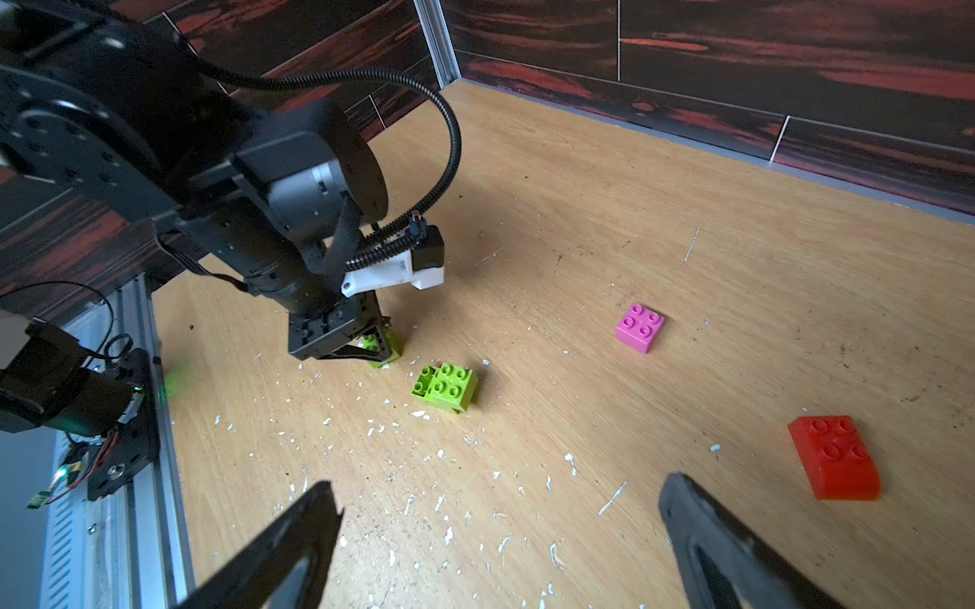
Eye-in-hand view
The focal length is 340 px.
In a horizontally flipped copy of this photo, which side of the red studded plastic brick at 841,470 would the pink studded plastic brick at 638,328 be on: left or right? right
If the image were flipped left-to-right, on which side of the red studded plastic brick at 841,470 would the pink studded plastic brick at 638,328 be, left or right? right
